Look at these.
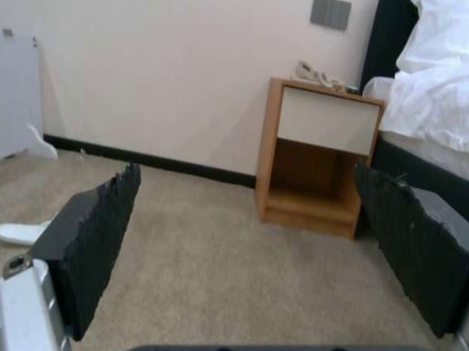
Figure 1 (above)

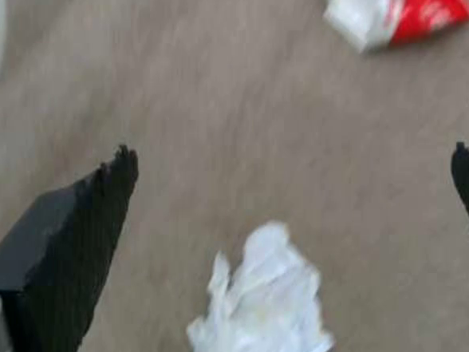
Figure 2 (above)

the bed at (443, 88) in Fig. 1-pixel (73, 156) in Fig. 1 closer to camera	The bed at (443, 88) in Fig. 1
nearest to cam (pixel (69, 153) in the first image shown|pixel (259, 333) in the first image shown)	Pixel (259, 333) in the first image shown
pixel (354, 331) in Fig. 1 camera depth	70 cm
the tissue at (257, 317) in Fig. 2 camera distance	31 cm
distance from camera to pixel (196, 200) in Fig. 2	39 cm
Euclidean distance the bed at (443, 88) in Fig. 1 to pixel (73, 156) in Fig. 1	151 cm
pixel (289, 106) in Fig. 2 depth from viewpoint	40 cm
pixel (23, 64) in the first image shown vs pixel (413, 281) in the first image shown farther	Pixel (23, 64) in the first image shown
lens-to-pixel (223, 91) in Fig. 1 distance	130 cm
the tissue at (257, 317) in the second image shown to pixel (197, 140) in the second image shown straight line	17 cm
